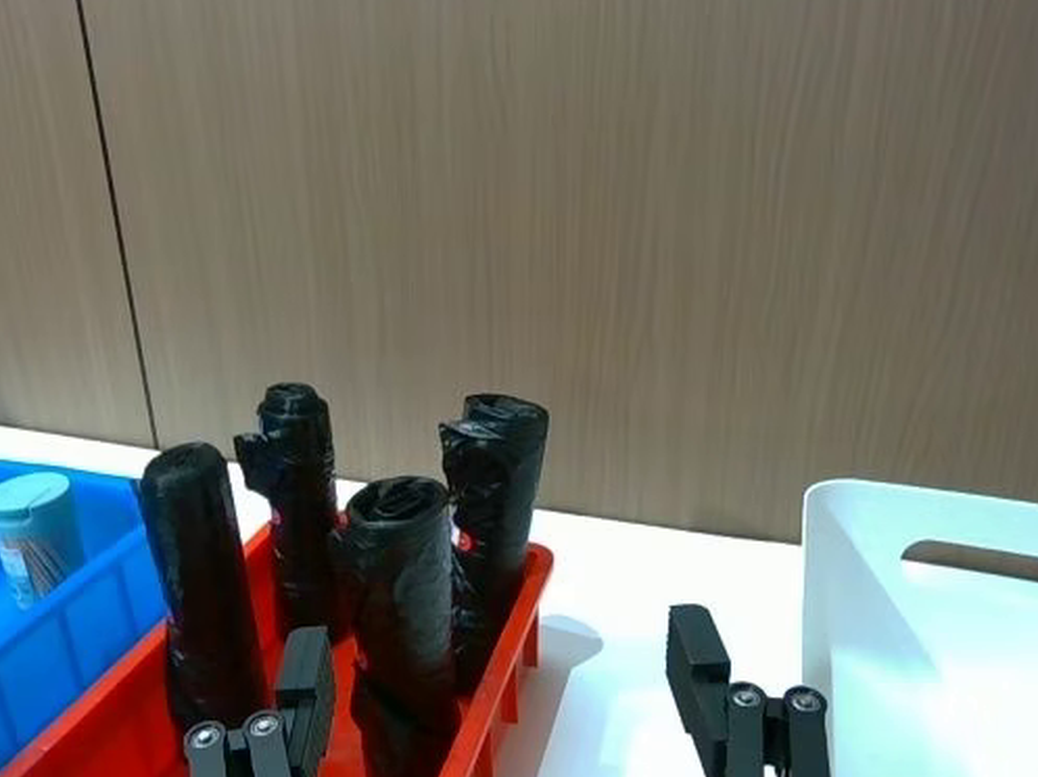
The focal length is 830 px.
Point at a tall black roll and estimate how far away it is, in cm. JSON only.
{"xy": [393, 548], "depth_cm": 33.1}
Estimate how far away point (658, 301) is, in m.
0.57
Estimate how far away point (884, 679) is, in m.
0.47
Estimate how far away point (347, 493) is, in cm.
69.0
